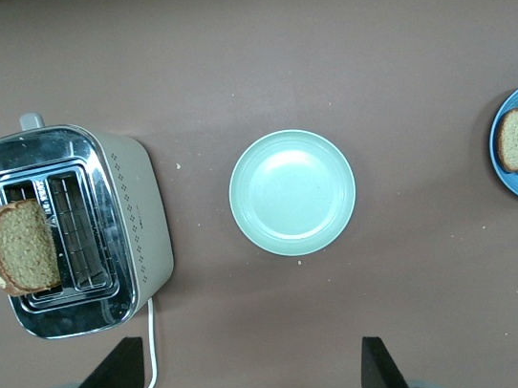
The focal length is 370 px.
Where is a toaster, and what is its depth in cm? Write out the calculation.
Location: (90, 179)
Endpoints: (50, 126), (105, 328)
Size in pixels = √((105 − 50)² + (328 − 126)²) = 209 px
Real size ≈ 24.4 cm
Depth = focal length × real size ÷ size in pixels = 370 × 24.4 ÷ 209 = 43.2 cm
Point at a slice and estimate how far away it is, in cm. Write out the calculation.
Location: (16, 241)
Endpoints: (7, 204), (29, 293)
Size in pixels = √((29 − 7)² + (293 − 204)²) = 92 px
Real size ≈ 10.1 cm
Depth = focal length × real size ÷ size in pixels = 370 × 10.1 ÷ 92 = 40.6 cm
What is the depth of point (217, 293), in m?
0.622
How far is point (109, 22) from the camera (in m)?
0.581
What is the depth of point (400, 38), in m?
0.586
